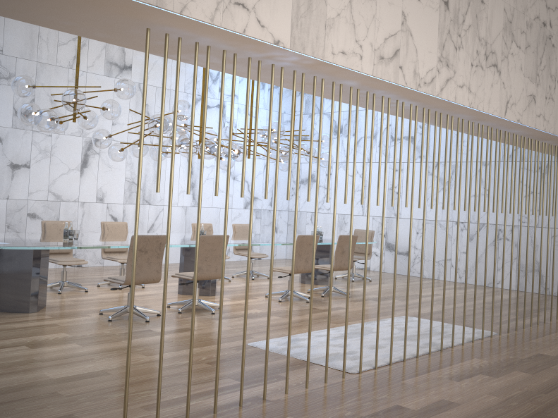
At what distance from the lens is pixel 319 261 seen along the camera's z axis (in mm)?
11407

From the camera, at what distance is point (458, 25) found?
5979mm

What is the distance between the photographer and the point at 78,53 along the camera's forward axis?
312 inches

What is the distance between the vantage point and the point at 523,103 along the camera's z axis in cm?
718

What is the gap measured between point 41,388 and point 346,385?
7.65 feet

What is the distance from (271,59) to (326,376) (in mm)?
2570

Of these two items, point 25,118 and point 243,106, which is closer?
point 25,118

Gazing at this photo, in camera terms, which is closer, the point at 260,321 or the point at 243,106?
the point at 260,321

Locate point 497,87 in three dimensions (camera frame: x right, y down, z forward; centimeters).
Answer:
(233, -130, 667)

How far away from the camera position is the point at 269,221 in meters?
15.8

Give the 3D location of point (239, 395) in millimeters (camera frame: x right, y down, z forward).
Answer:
(-294, 1383, 4686)

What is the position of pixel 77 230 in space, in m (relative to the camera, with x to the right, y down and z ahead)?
(-2.58, 0.28, 7.99)

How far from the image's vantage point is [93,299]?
27.7ft

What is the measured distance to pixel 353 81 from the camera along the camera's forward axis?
5.24 metres

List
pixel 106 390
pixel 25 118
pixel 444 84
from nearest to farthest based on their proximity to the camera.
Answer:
pixel 106 390 < pixel 444 84 < pixel 25 118

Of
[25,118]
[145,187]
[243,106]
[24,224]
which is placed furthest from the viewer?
[243,106]

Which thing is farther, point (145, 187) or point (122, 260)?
point (145, 187)

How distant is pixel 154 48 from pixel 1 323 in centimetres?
385

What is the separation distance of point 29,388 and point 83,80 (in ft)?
27.6

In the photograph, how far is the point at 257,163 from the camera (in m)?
15.4

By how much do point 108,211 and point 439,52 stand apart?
27.4ft

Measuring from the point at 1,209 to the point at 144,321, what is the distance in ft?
16.5

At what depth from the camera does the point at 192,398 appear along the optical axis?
4.56 meters
